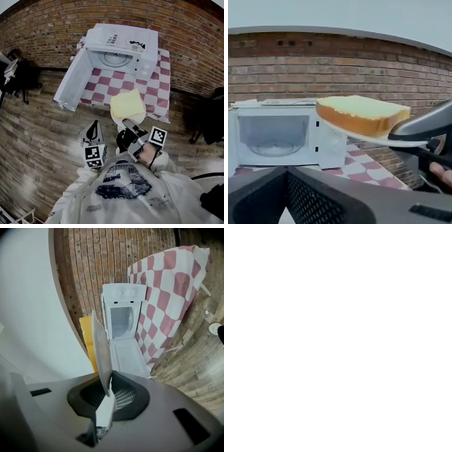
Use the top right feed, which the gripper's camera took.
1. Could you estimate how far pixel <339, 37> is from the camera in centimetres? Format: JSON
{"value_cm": 89.7}
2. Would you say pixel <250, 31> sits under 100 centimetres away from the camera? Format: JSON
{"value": true}
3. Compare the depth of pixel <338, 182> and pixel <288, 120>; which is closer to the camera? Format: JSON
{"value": "pixel <338, 182>"}
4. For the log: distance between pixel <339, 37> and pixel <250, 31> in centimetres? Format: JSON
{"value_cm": 58.5}
